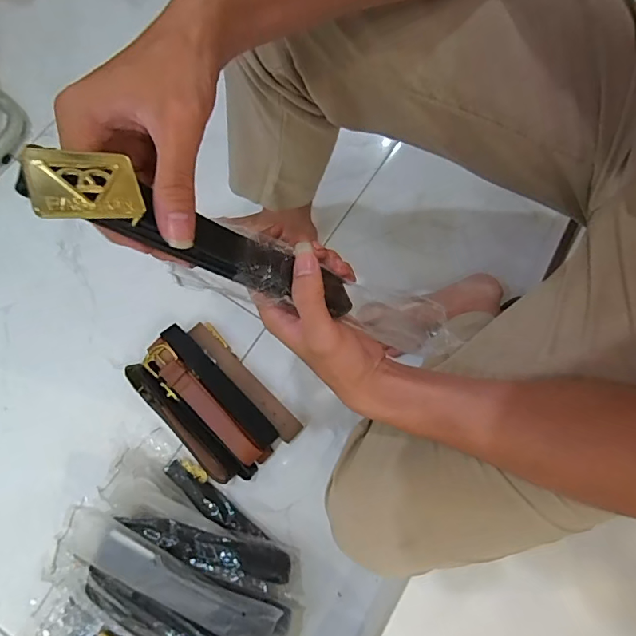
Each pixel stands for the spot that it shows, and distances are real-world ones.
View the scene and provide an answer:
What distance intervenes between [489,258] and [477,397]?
0.58 meters

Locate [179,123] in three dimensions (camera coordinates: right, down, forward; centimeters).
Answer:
(-7.1, -9.9, 22.7)

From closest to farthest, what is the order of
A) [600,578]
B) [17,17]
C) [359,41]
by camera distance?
[359,41], [600,578], [17,17]

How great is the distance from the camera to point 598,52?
379 mm

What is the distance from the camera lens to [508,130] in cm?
41.3

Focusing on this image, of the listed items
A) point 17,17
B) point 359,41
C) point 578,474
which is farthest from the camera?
point 17,17

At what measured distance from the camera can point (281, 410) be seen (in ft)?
2.43

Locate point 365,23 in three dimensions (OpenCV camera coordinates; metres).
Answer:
(0.036, -0.227, 0.344)

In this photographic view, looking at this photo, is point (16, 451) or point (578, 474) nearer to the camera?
point (578, 474)

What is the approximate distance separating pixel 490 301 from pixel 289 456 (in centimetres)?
40.8

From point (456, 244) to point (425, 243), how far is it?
0.06 metres

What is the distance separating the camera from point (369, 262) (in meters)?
0.83

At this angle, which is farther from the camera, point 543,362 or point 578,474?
point 543,362

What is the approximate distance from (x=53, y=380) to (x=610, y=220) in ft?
2.72

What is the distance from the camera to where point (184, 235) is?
23.8cm

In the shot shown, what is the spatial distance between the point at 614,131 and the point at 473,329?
0.28m

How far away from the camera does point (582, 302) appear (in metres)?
0.40

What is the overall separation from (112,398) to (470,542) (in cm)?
61.8

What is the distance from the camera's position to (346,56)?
0.36 metres

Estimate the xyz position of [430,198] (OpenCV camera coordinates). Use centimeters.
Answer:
(21.8, -23.3, 87.5)

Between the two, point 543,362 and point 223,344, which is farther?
point 223,344

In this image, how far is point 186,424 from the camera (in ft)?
2.38

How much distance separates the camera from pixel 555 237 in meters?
0.85
